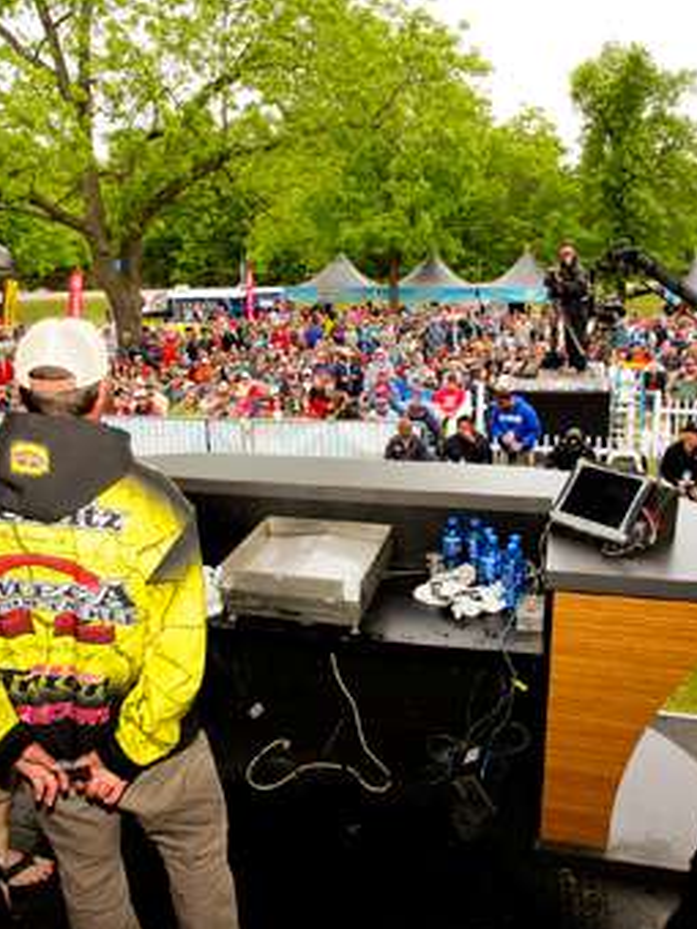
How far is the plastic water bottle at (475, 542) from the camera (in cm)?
380.9
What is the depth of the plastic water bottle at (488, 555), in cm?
374.5
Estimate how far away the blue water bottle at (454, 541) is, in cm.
381.1
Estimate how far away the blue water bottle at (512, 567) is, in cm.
371.0
